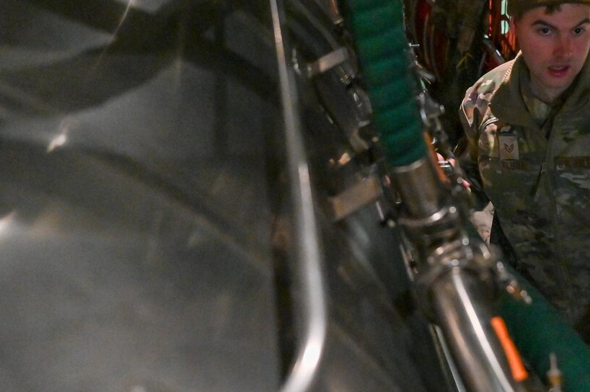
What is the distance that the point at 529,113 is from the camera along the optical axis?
2126 mm

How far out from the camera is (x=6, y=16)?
855 millimetres

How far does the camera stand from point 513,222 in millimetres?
2314

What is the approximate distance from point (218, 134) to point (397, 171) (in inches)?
7.1

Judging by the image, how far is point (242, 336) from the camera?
0.72 meters

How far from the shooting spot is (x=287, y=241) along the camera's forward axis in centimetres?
83

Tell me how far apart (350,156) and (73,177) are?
1.41 ft

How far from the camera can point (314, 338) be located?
1.93ft

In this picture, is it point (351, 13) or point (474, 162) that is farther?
point (474, 162)

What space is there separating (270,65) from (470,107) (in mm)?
1364

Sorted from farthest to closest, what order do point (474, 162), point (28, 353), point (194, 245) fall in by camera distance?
point (474, 162), point (194, 245), point (28, 353)

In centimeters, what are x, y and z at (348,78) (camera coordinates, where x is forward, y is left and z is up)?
(122, -7, 16)

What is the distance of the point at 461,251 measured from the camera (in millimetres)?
854

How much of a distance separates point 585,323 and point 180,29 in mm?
1701

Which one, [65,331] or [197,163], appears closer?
[65,331]

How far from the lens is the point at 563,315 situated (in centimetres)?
233

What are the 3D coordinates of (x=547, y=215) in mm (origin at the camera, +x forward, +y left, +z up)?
(2219, -650, -50)

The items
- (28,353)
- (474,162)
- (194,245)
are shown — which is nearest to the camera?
(28,353)

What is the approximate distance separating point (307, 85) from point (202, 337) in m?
0.53

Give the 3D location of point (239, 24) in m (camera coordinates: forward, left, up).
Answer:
(1.05, 0.06, 0.20)

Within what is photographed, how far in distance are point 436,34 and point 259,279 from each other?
622 centimetres

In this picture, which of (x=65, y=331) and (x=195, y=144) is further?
(x=195, y=144)

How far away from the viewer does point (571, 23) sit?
6.22 ft
